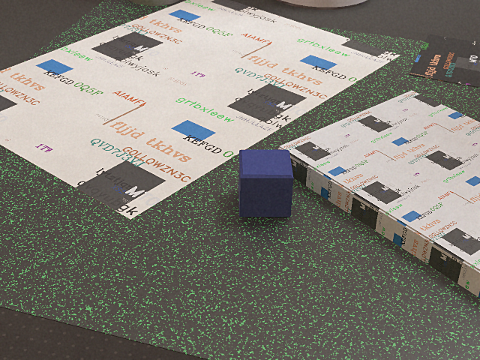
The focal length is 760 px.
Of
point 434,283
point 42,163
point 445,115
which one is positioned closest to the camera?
point 434,283

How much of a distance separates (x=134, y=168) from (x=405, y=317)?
19.1 centimetres

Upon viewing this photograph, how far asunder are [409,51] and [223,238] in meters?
0.291

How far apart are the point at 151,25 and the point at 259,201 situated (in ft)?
0.953

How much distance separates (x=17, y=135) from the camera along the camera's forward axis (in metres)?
0.496

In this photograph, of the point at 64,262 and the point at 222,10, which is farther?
the point at 222,10

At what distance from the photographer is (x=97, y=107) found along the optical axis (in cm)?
53.0

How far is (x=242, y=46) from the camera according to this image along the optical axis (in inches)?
24.54

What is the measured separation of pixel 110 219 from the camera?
1.389 feet

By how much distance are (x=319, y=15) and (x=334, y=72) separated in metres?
0.119

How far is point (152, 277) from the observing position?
0.383m

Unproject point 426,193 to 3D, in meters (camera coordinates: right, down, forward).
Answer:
(0.104, 0.007, 0.425)

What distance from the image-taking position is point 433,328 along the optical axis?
0.358 meters

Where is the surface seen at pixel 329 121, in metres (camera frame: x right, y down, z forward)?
(0.061, -0.040, 0.522)

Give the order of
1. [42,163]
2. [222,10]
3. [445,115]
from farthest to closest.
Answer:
[222,10] > [445,115] > [42,163]

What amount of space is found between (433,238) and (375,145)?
0.306 ft

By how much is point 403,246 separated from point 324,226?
0.145ft

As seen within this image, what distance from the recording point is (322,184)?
443 millimetres

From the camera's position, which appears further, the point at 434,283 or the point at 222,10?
the point at 222,10

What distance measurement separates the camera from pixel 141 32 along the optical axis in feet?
2.106

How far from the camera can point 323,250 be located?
40.4cm

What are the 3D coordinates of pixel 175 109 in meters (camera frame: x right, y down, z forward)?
(-0.045, -0.049, 0.530)
